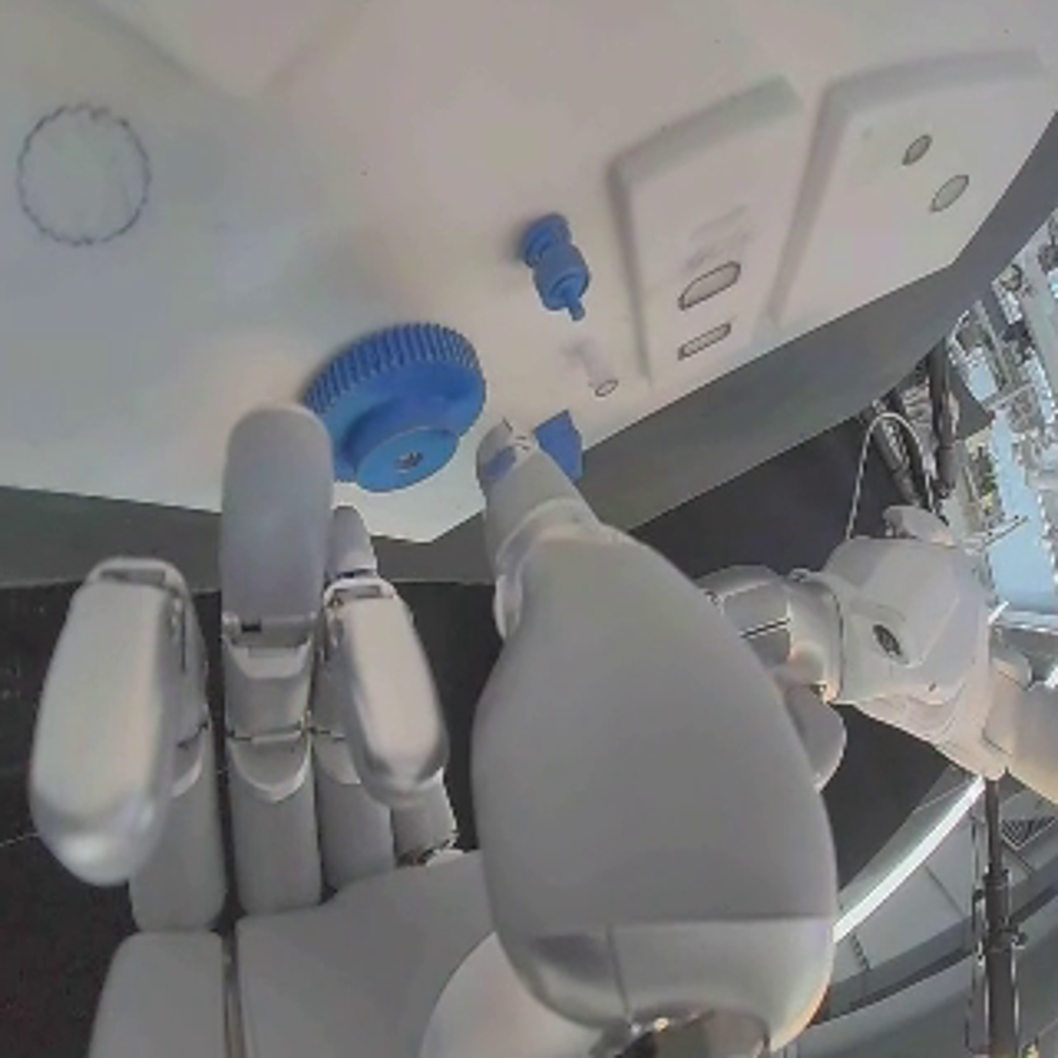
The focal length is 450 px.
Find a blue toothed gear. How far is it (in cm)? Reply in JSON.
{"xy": [398, 401], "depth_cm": 12.3}
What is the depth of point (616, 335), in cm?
15.5
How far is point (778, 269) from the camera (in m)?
0.129
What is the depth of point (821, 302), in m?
0.162
